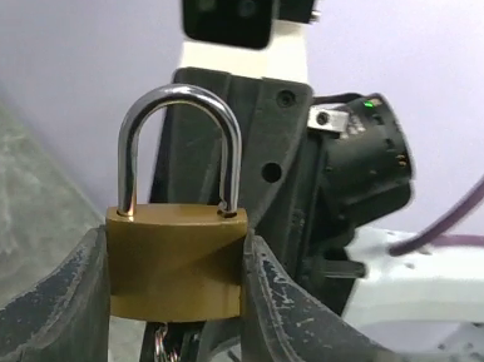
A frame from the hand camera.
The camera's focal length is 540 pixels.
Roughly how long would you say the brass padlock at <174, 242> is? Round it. Along its longest axis, the brass padlock at <174, 242> measures 6 cm.
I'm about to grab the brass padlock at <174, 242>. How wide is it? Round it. The true width of the brass padlock at <174, 242> is 3 cm.
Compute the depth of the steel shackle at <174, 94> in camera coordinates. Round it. From the lens, the steel shackle at <174, 94> is about 12 cm away.
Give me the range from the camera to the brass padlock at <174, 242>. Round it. Along the camera's viewing axis, the brass padlock at <174, 242> is 14 cm out.
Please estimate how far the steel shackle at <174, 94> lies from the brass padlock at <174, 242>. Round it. A string stretched from the steel shackle at <174, 94> to the brass padlock at <174, 242> would measure 4 cm.
